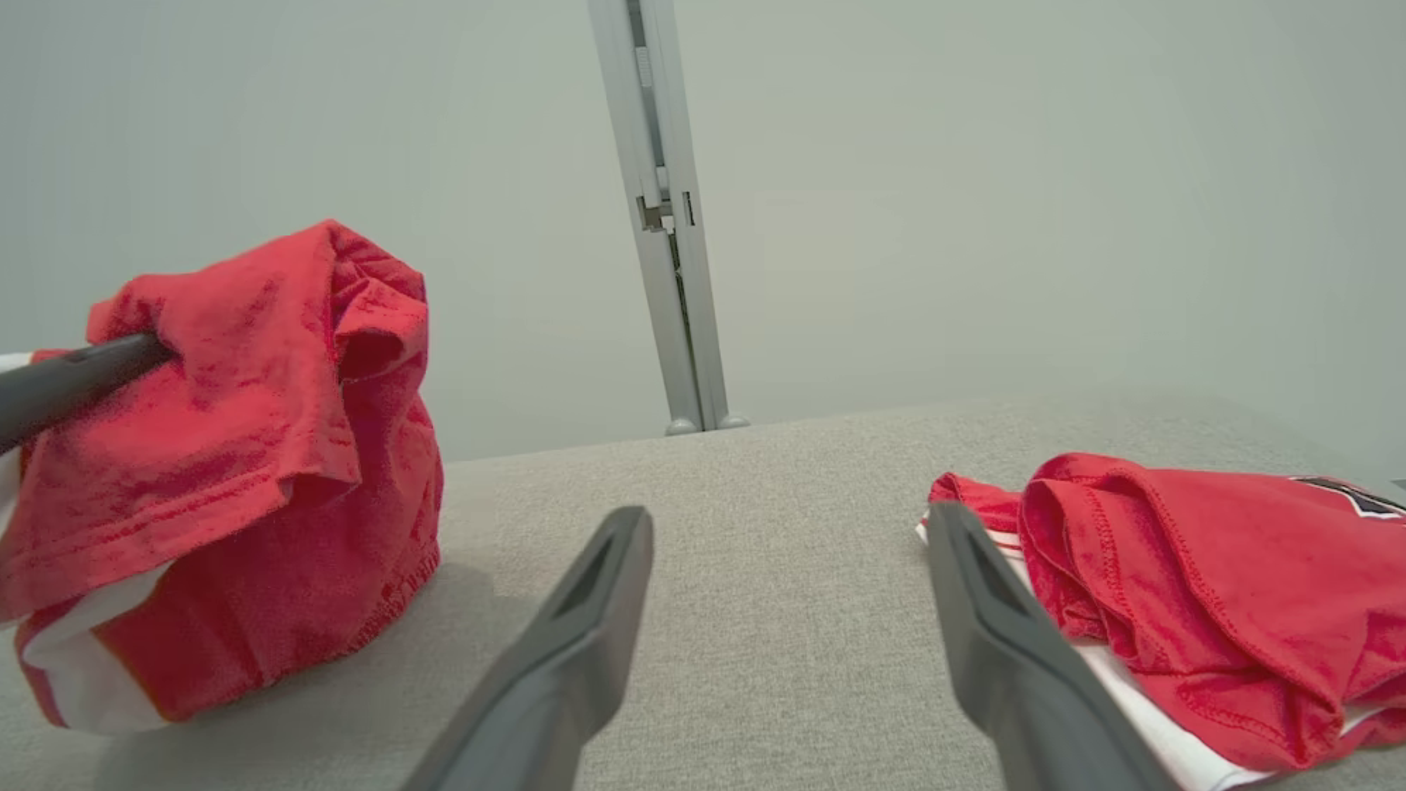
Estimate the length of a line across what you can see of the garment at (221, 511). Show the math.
True size ~ 16.2 cm
Edges: (151, 275), (273, 684)
Size in the image = sqrt((273 - 151)**2 + (684 - 275)**2) = 427 px
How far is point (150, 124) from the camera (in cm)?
70.2
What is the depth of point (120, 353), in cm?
21.6
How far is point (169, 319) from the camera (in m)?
0.216
